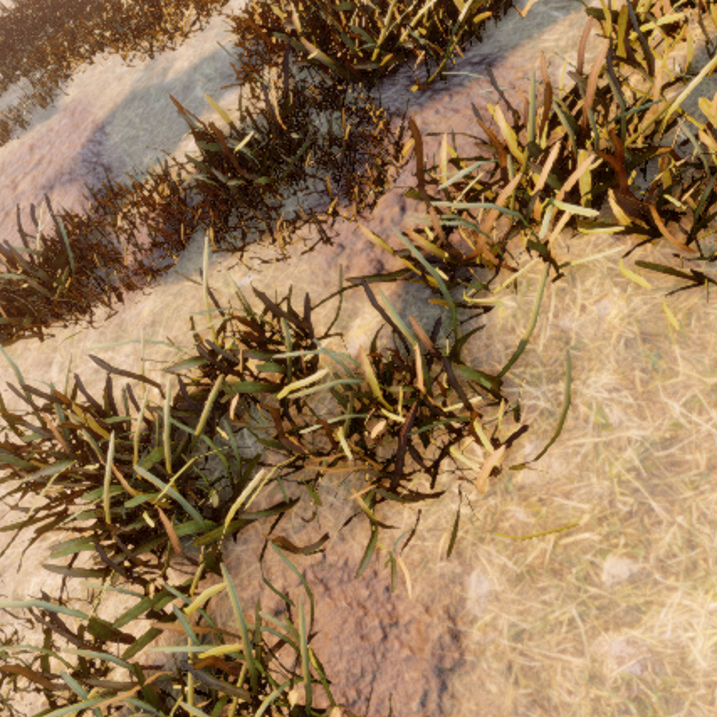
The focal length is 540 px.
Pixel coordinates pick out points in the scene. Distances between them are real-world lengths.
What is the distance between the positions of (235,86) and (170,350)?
15.1 feet

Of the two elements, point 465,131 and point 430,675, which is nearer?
point 430,675

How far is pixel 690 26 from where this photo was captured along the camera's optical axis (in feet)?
17.4

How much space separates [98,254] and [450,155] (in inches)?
187

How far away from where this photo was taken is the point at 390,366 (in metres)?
4.30

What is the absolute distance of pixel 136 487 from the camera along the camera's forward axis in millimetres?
4576

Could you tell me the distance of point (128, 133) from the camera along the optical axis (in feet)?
29.0

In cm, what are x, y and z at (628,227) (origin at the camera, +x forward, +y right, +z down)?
(421, 201, -97)

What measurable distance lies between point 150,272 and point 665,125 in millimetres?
5344

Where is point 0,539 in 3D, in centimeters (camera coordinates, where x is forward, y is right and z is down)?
(531, -374, 190)

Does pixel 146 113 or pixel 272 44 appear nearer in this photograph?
pixel 272 44

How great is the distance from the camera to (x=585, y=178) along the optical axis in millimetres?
4266

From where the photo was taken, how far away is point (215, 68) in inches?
343

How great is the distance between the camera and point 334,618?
3765 mm

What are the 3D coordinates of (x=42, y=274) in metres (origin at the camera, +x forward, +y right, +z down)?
(6.80, -4.12, -1.09)

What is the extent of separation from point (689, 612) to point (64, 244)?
26.2ft

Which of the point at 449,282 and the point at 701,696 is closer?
the point at 701,696

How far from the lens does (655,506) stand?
11.3 ft

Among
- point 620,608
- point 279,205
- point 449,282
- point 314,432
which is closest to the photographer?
point 620,608

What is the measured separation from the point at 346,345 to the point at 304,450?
1.17 m

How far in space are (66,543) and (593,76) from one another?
5578 mm

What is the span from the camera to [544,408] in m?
4.02

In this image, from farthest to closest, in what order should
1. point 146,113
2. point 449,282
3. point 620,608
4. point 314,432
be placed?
point 146,113
point 449,282
point 314,432
point 620,608
